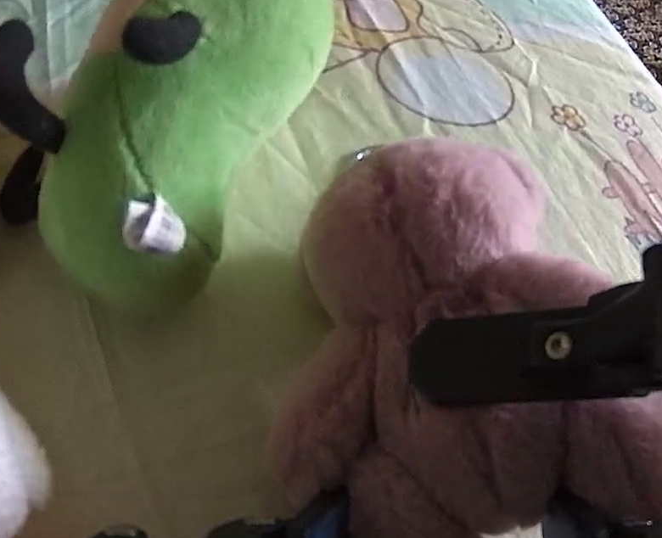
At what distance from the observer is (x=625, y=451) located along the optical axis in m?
0.116

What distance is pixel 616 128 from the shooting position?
0.282m

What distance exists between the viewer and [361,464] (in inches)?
5.46

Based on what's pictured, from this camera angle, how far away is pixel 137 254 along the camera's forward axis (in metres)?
0.152

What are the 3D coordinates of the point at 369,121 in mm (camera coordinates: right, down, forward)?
(14, -59, 250)

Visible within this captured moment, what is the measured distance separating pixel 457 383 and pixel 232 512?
0.072 m

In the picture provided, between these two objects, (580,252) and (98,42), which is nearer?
(98,42)

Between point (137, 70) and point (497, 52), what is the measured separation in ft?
0.675

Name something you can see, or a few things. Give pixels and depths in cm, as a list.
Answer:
- cartoon-print bed (534, 81): 29.1 cm
- pink bear (466, 465): 12.7 cm

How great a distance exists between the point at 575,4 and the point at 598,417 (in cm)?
31.9

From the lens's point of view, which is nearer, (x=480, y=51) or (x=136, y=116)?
(x=136, y=116)

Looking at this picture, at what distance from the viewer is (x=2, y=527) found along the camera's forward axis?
103mm

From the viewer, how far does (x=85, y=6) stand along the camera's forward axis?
0.880ft

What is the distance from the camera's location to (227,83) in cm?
16.3

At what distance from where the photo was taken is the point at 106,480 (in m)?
0.154

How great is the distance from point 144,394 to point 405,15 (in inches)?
8.88

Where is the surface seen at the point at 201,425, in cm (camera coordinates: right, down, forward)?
(-3.7, 4.2, 16.8)

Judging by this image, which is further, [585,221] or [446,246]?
[585,221]
